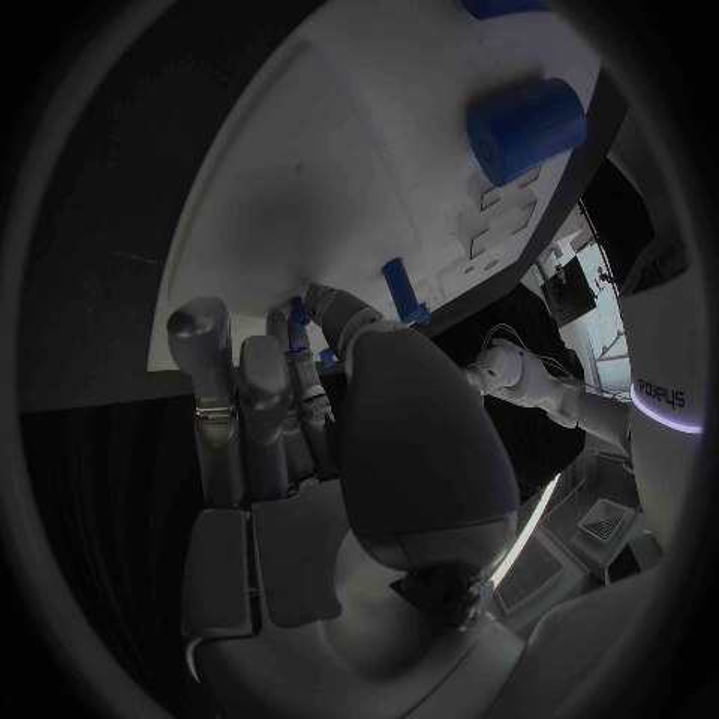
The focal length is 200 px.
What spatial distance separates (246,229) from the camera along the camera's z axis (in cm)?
6.6

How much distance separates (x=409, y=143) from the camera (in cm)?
7.1

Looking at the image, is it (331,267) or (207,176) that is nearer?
(207,176)

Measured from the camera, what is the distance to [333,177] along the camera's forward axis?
0.215 ft

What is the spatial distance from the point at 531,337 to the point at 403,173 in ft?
5.04

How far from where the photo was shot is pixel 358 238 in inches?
4.07

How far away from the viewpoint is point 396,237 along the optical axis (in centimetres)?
11.5

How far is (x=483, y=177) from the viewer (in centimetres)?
9.6

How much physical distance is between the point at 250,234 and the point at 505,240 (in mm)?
258

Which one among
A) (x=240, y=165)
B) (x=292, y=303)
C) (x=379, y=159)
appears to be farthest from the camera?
(x=292, y=303)

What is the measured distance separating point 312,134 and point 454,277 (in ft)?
0.77

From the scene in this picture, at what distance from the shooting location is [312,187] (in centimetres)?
6.6

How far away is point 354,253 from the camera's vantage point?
0.11 m

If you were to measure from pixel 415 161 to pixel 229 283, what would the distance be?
10.4 centimetres

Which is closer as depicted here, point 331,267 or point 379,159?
point 379,159

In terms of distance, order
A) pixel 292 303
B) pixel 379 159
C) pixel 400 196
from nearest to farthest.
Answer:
pixel 379 159 → pixel 400 196 → pixel 292 303

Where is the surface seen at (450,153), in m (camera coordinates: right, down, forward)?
(0.051, -0.088, 0.080)

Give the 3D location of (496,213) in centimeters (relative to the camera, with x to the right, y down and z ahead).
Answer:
(10.7, -8.8, 11.5)

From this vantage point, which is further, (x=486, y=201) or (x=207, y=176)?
(x=486, y=201)

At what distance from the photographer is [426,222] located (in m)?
0.13

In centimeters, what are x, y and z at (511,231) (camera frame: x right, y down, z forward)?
(14.1, -9.2, 13.6)

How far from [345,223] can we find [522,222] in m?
0.16
